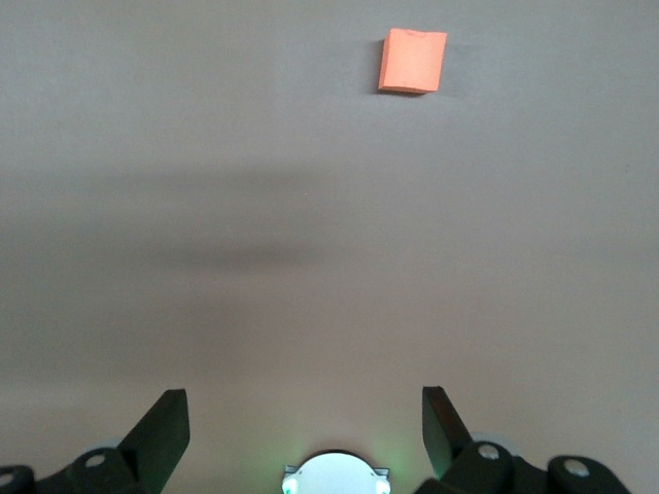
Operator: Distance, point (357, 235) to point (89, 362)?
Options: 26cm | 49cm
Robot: 49cm
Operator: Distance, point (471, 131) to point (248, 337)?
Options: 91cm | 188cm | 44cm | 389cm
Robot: 44cm
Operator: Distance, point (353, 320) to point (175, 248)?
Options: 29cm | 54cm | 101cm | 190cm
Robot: 29cm
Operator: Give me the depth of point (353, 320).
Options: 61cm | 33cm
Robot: 61cm
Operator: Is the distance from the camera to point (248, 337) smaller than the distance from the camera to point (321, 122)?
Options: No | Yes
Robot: No
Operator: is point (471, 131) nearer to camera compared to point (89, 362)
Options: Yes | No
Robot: Yes
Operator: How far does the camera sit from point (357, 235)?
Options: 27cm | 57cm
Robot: 57cm
